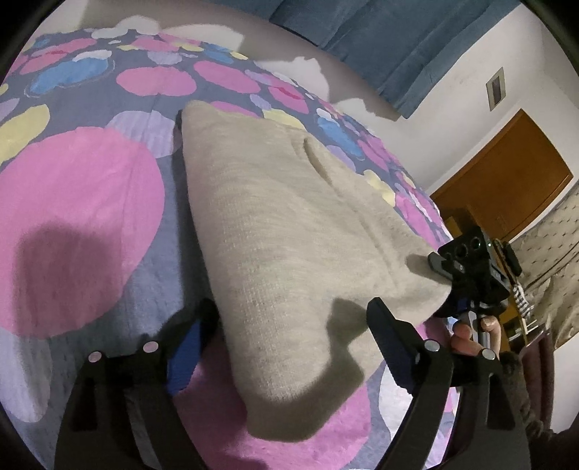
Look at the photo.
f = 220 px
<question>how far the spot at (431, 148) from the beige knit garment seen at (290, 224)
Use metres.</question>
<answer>1.770m.</answer>
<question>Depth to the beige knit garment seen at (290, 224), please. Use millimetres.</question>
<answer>118mm.</answer>
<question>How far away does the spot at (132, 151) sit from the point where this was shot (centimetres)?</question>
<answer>12.1cm.</answer>
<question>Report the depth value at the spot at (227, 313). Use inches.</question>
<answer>3.4in.</answer>
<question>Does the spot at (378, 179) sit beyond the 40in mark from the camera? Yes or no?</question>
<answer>No.</answer>
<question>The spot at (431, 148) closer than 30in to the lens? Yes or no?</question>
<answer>No.</answer>
